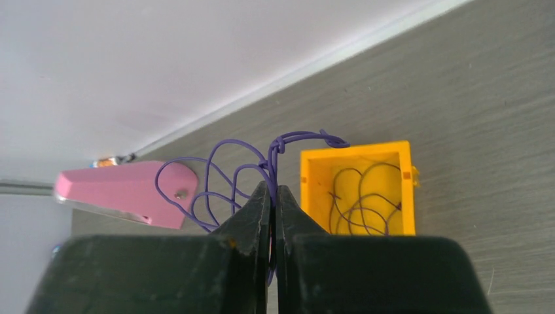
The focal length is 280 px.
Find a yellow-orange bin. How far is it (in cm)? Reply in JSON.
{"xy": [359, 179], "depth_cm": 36.9}
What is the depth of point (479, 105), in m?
0.320
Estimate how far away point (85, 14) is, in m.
0.304
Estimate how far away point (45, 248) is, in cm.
73.1
